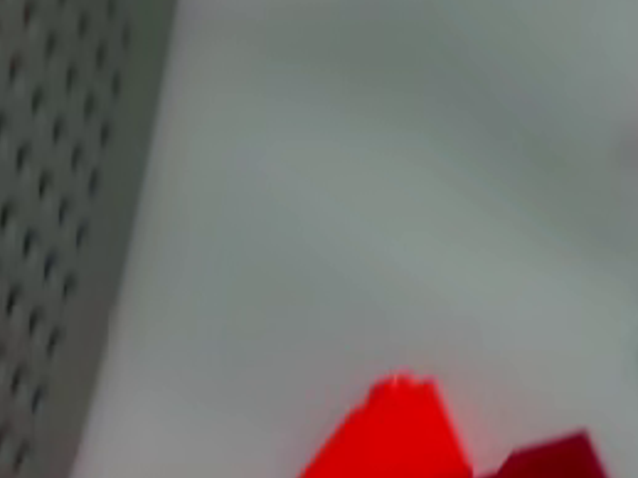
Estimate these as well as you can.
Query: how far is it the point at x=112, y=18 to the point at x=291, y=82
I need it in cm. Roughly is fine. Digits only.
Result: 5
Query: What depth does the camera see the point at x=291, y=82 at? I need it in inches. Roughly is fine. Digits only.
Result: 12
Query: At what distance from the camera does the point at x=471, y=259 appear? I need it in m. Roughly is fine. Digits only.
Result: 0.29
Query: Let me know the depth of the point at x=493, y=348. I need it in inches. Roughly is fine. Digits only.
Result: 11
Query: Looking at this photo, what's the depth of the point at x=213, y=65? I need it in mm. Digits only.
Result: 319
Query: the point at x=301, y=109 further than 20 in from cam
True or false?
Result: false
